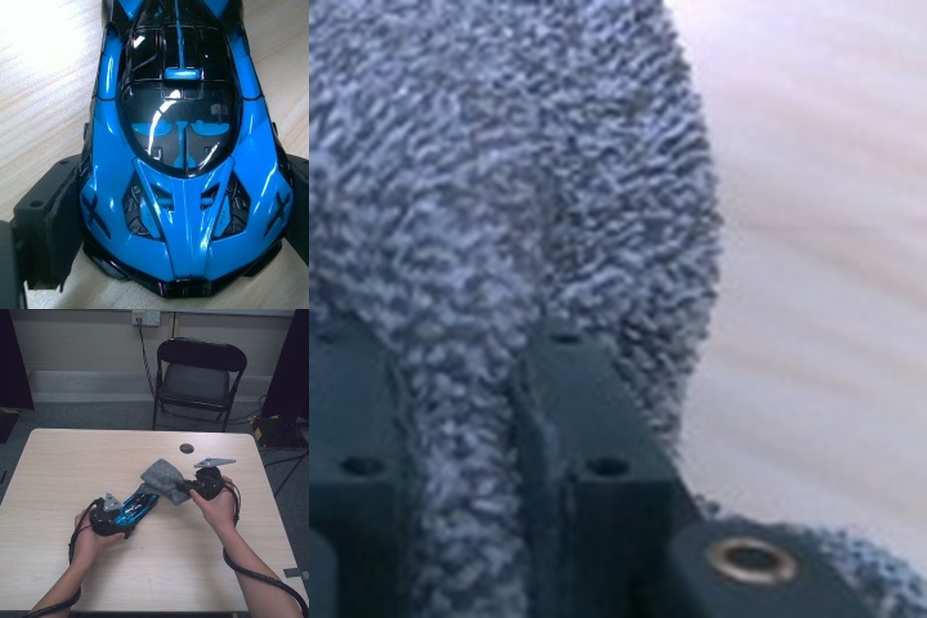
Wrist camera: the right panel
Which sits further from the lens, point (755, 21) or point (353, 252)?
The farther one is point (755, 21).

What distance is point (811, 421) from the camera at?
Point (811, 421) sits about 21.8 centimeters away.

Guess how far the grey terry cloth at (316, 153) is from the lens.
About 10.5 centimeters.

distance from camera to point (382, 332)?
Maybe 10.1 centimeters.

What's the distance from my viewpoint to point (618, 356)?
12.1 centimeters from the camera.

